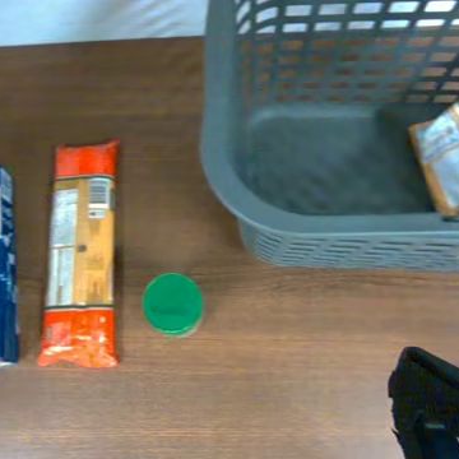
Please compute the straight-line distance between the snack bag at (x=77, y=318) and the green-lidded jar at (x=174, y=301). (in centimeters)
approximately 13.6 centimeters
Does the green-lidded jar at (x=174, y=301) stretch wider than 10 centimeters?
no
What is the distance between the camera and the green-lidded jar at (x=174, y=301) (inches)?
approximately 17.8 inches
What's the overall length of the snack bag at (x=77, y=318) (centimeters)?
approximately 29.5 centimeters
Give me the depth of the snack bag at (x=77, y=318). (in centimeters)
approximately 50.8 centimeters
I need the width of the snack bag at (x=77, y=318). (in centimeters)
approximately 8.3 centimeters
